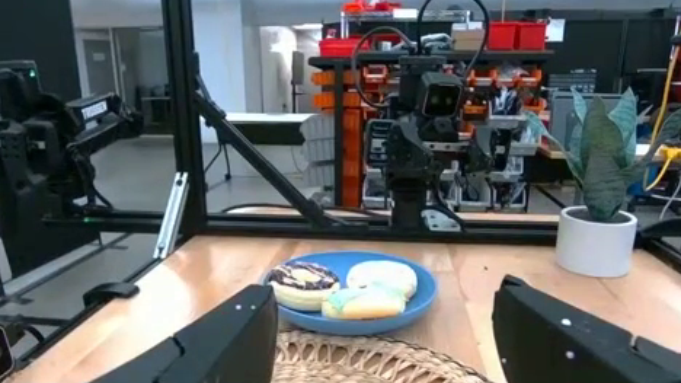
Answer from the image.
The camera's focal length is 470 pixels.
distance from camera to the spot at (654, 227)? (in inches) approximately 27.3 inches
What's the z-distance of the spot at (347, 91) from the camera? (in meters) approximately 2.494 meters
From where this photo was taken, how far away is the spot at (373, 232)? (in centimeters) approximately 74.9 centimeters
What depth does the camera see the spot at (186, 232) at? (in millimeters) approximately 776 millimeters
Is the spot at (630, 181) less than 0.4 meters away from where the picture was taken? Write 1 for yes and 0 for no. 0
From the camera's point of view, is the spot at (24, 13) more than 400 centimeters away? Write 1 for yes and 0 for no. 0
